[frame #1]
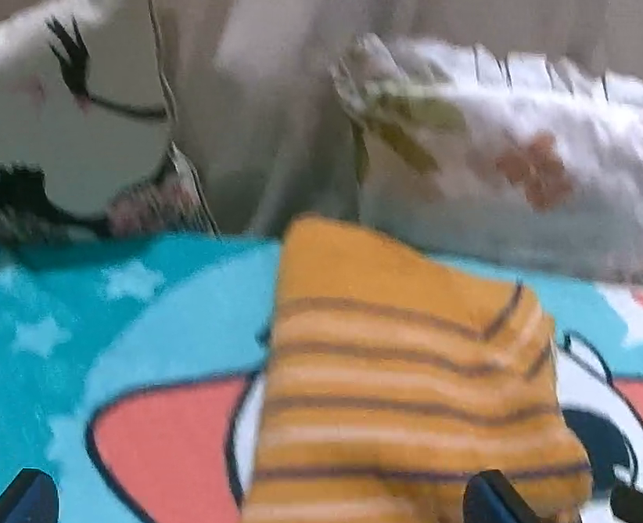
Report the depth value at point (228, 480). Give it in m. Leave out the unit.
0.275

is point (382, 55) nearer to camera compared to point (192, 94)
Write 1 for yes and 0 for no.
1

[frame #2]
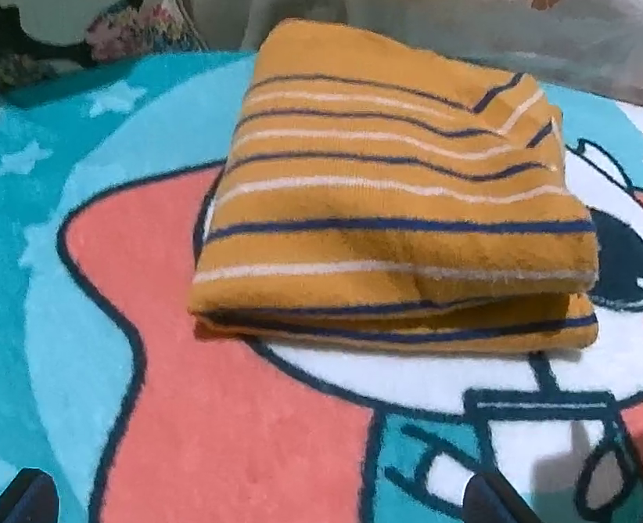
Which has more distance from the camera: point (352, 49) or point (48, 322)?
point (352, 49)

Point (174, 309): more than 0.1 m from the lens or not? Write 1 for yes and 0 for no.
1

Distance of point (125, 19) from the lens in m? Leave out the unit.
0.380

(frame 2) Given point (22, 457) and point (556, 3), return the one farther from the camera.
point (556, 3)

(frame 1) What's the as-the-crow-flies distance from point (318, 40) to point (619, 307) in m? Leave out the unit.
0.398

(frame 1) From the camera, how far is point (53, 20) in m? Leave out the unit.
0.264

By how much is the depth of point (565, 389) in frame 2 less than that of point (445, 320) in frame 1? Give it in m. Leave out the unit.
0.090

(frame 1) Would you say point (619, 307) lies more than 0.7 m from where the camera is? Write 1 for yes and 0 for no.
0

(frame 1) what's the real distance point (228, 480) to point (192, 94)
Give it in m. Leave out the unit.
0.336

